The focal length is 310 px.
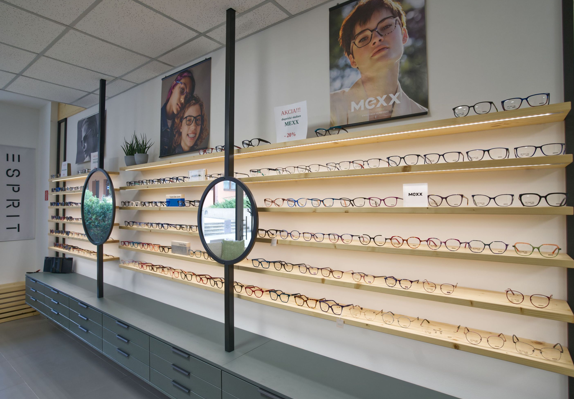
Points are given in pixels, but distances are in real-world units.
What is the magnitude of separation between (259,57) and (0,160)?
5.32m

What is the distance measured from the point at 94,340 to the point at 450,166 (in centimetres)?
393

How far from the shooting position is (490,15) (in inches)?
72.7

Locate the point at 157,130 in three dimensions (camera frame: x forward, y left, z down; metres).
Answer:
(3.89, 1.62, -0.86)

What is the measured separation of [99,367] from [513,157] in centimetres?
440

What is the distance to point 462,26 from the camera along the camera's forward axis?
6.33 ft

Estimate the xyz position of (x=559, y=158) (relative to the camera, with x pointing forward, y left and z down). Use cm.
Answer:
(148, -126, -19)

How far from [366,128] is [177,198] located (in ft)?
6.90

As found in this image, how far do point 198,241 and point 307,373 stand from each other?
177cm

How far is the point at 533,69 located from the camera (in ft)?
5.68

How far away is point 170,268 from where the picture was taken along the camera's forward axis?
3444 mm

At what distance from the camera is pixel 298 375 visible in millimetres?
2073

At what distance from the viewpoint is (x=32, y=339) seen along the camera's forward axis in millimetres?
4345

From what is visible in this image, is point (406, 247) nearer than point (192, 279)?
Yes

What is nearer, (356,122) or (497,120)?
(497,120)

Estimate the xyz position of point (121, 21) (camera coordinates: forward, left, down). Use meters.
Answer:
(2.72, 1.45, -1.56)

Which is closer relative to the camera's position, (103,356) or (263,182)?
(263,182)

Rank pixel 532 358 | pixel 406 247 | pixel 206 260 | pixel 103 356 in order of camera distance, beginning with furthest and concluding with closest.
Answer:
pixel 103 356 → pixel 206 260 → pixel 406 247 → pixel 532 358

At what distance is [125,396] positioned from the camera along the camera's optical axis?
9.88 feet

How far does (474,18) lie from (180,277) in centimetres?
317

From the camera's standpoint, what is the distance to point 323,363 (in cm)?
225

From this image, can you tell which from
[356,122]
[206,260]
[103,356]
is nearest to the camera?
[356,122]

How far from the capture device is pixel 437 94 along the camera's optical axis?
2.01 metres
